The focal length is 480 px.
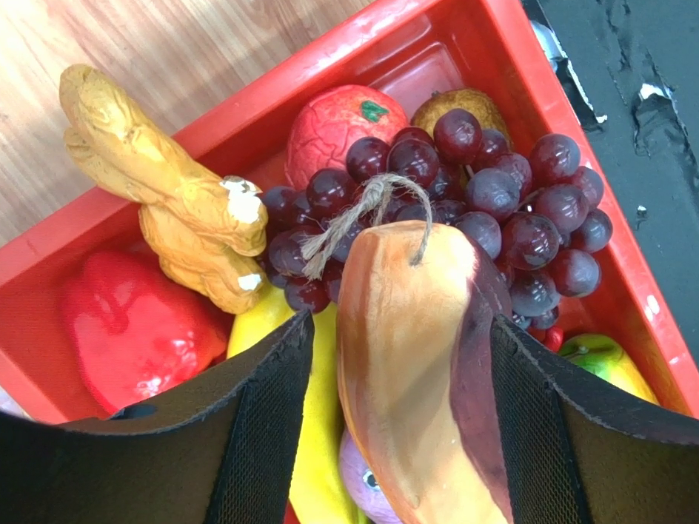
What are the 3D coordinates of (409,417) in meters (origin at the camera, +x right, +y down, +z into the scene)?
(0.018, 0.046, 0.140)

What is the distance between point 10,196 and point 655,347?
371 mm

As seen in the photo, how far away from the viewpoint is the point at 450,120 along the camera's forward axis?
195 millimetres

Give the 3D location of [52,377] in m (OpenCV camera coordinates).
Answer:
(-0.146, 0.057, 0.253)

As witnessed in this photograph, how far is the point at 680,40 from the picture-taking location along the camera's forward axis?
0.255 metres

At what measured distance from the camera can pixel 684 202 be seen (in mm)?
279

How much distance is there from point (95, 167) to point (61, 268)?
0.089 meters

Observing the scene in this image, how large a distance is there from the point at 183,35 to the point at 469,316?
23.1cm

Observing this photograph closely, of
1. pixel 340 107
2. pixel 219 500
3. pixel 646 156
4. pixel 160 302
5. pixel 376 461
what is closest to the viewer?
pixel 219 500

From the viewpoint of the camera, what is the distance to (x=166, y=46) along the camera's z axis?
277mm

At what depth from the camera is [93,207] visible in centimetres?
22.1

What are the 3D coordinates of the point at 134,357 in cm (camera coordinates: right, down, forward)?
(-10.5, 4.7, 25.0)

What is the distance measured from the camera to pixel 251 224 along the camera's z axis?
0.534ft

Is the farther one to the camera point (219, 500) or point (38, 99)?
point (38, 99)

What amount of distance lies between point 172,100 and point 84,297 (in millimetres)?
118

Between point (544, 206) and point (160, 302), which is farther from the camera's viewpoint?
point (160, 302)

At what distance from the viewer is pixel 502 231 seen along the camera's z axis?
0.567 feet

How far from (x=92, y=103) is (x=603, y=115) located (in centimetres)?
25.9

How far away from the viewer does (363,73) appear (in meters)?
0.240

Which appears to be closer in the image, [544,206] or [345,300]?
[345,300]

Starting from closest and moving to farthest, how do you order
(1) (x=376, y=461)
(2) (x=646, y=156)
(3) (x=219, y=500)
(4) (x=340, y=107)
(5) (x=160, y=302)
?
(3) (x=219, y=500)
(1) (x=376, y=461)
(4) (x=340, y=107)
(5) (x=160, y=302)
(2) (x=646, y=156)

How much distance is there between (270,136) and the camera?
246mm

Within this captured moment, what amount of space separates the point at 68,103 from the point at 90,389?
0.149m
